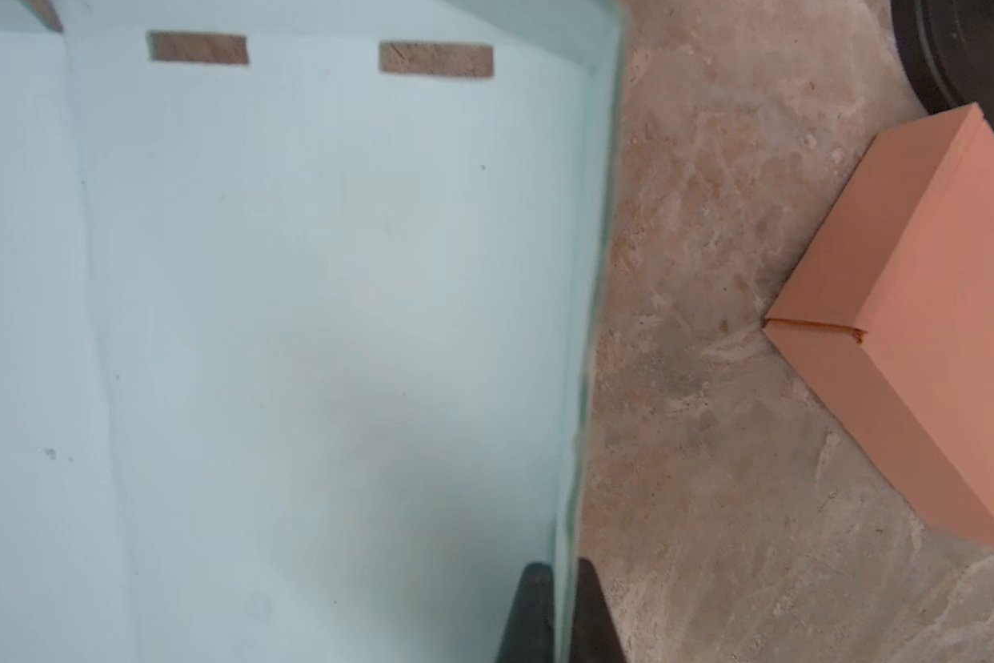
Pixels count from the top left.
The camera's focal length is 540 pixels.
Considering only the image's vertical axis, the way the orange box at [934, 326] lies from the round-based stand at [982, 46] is down.
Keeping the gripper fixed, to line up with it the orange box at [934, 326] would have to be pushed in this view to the left.
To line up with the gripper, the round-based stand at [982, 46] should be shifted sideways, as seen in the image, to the left.
